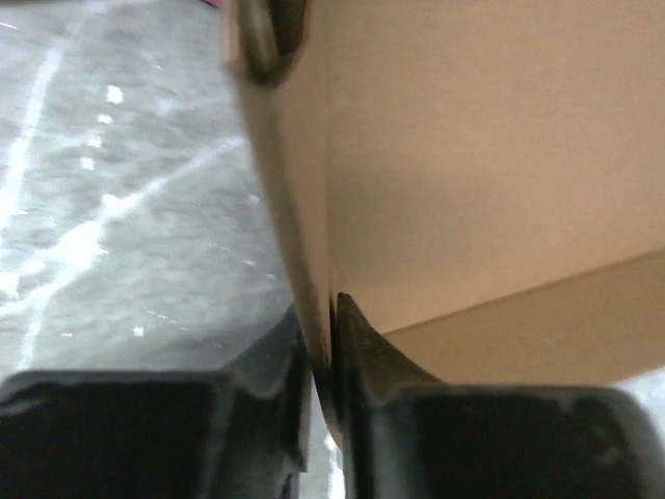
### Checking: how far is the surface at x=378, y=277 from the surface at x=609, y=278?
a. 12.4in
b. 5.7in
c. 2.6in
b

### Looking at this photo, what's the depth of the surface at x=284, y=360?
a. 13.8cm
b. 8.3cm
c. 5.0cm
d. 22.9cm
b

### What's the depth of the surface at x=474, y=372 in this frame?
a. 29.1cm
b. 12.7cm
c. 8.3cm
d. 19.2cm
d

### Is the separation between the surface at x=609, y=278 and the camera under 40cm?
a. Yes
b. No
a

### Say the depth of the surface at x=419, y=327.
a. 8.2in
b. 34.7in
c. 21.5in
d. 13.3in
a

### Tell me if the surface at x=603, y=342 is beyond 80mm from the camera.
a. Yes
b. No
a

